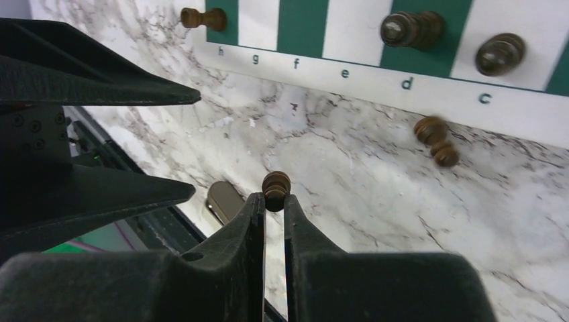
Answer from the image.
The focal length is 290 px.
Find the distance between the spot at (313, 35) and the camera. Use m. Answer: 0.182
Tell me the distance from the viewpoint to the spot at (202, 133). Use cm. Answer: 28.8
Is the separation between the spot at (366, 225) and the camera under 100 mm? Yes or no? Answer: No
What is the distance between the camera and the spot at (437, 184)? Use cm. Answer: 16.6
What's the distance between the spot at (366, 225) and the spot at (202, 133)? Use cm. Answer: 17.8
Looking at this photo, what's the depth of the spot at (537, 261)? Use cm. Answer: 14.8
